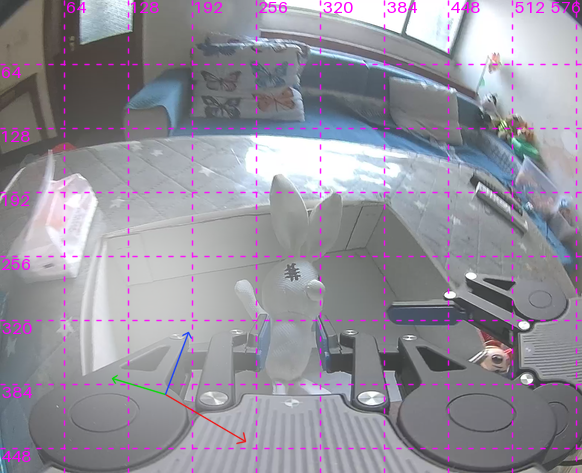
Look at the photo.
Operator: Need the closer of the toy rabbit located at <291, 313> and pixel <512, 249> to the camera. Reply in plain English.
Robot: The toy rabbit located at <291, 313> sits closer.
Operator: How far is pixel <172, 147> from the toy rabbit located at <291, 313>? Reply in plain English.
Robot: approx 37.1 cm
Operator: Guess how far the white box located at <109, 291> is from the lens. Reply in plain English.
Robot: It's 17.2 cm away.
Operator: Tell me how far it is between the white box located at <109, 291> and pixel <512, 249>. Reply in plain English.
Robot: 59.3 cm
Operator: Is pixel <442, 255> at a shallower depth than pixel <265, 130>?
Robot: yes
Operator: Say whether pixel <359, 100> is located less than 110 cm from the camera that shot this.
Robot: no
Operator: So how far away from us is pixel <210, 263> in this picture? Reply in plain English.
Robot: 24.6 cm from the camera.
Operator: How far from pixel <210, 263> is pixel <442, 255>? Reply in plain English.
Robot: I'd say 29.7 cm.
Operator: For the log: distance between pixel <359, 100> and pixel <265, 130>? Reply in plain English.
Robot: About 82.4 cm, straight-line.
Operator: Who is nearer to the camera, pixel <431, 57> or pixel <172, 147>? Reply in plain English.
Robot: Pixel <172, 147> is in front.
